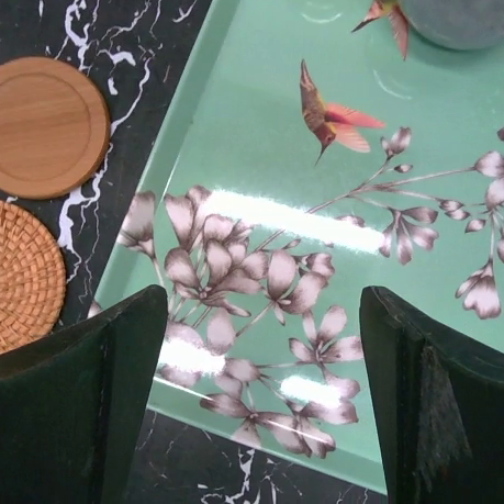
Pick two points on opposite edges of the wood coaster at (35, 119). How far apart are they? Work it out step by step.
Real size ≈ 8.9 cm
Edge pixels: (36, 57), (36, 198)
Size in the image = 198 - 57 = 141 px
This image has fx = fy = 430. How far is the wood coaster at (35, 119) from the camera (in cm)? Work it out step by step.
Depth = focal length * real size / size in the image = 430 * 8.9 / 141 = 27.1 cm
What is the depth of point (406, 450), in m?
0.10
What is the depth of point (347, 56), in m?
0.28
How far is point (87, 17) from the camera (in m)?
0.28
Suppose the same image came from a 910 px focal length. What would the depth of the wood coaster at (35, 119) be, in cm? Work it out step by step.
Depth = focal length * real size / size in the image = 910 * 8.9 / 141 = 57.4 cm
